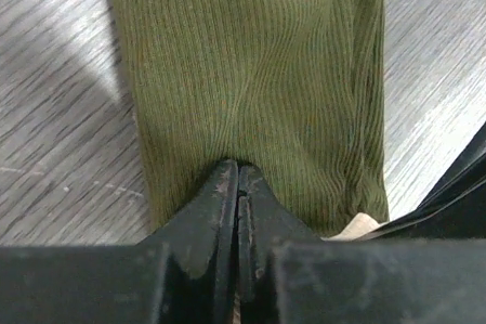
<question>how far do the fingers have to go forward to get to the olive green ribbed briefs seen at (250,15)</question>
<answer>The olive green ribbed briefs seen at (250,15) is 2.6 cm ahead.</answer>
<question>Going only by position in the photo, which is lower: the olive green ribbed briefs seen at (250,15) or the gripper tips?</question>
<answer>In the photo, the gripper tips appear lower than the olive green ribbed briefs seen at (250,15).</answer>
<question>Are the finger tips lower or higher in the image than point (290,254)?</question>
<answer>The finger tips are higher in the image.</answer>
